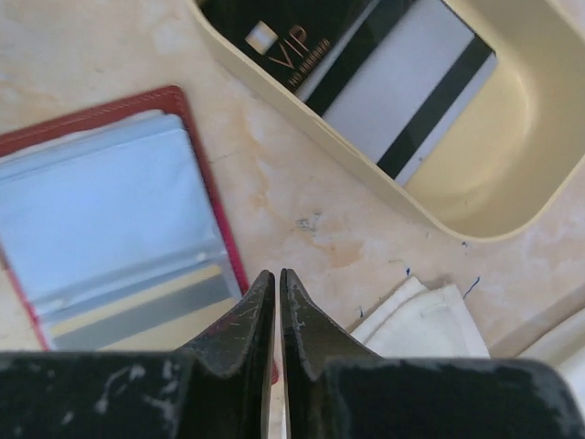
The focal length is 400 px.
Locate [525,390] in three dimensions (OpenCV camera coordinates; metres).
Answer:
(0.019, 0.014, 0.032)

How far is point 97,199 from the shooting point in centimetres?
17.8

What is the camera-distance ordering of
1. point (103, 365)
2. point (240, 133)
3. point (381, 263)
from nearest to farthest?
point (103, 365), point (240, 133), point (381, 263)

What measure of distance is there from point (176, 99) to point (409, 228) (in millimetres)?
135

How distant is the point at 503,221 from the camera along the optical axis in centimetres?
18.4

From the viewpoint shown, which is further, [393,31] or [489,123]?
[489,123]

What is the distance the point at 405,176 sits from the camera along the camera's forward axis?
20.2cm

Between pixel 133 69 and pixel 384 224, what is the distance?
0.474ft

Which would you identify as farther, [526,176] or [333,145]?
[526,176]

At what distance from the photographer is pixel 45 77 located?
0.176 m

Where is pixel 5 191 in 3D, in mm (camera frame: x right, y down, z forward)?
(-127, -12, 171)

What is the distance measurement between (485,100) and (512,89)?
1.6cm

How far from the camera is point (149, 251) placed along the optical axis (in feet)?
0.606

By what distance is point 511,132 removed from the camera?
212 millimetres

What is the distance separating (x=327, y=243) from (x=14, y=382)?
0.180 m

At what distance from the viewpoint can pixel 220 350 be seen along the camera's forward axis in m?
0.075

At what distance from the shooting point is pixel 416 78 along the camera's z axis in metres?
0.194
